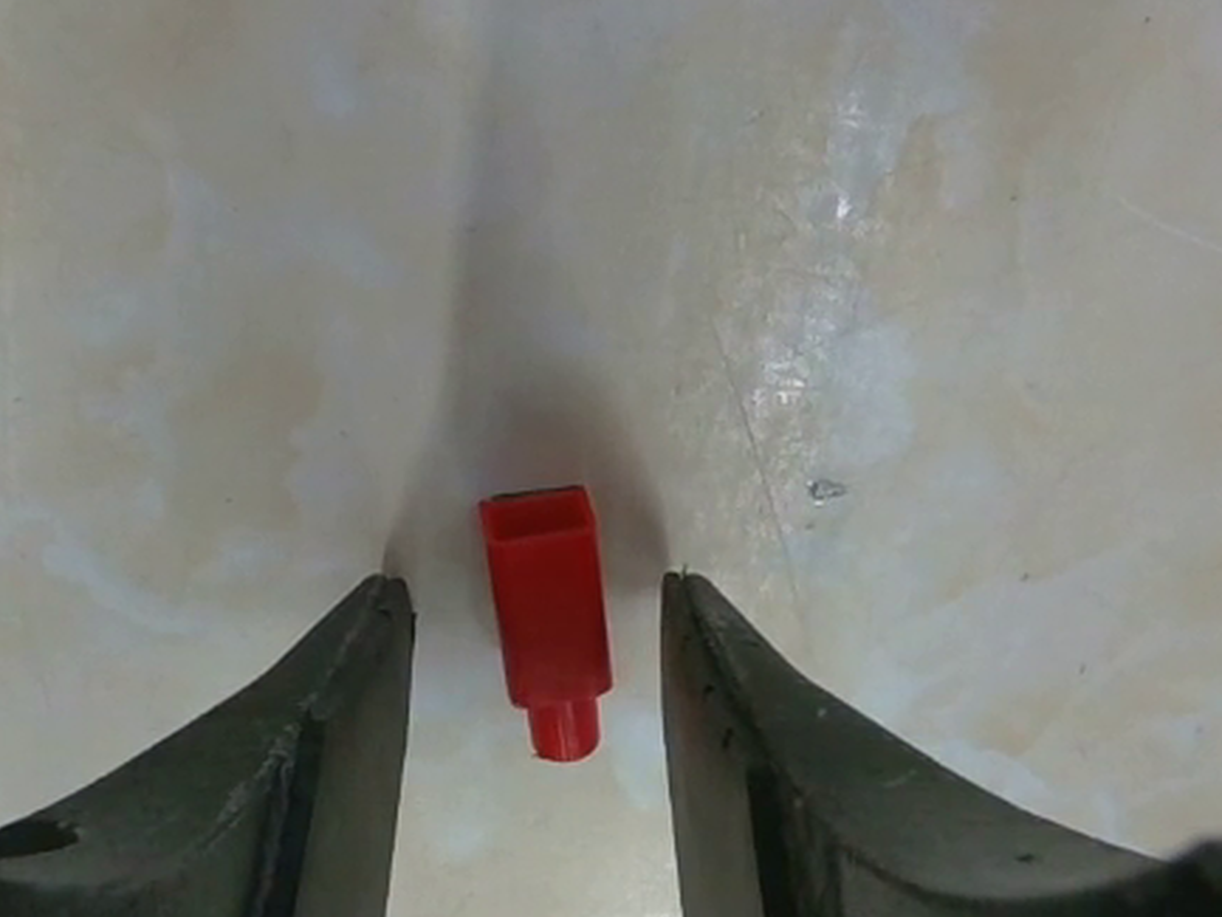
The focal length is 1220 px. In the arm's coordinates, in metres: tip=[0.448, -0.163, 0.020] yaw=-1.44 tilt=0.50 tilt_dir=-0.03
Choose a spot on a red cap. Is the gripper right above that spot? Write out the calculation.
Red cap: pixel (540, 523)
Where the gripper would land: (531, 604)
Offset right in the picture ≈ 0.001 m
Offset up in the picture ≈ 0.012 m
Picture right, in the arm's axes = (cos(yaw), sin(yaw)) = (cos(-1.44), sin(-1.44)) = (0.130, -0.991)
Picture up, in the arm's axes = (-sin(yaw), cos(yaw)) = (0.991, 0.130)
Move = offset right × picture right + offset up × picture up = 0.001 × (0.130, -0.991) + 0.012 × (0.991, 0.130) = (0.012, 0.001) m
New position = tip + move = (0.448, -0.163) + (0.012, 0.001) = (0.460, -0.162) m
Distance to move = √(0.012² + 0.001²) = 0.012 m
Lined up (within 0.02 m)? 0.012 < 0.02, so yes
